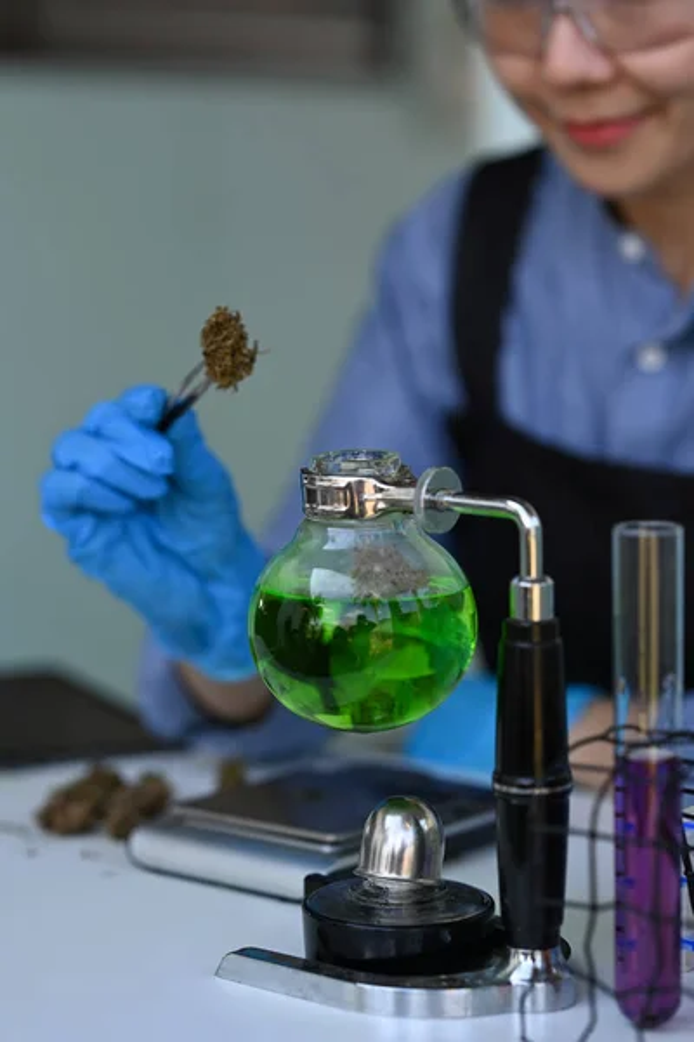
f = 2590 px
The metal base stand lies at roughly 106.1 cm from the camera.
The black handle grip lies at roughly 105.0 cm from the camera.
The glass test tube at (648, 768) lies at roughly 102.9 cm from the camera.
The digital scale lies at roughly 126.5 cm from the camera.
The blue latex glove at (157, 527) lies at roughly 136.9 cm from the camera.
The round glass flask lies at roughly 104.6 cm from the camera.
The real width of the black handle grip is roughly 3.1 cm.
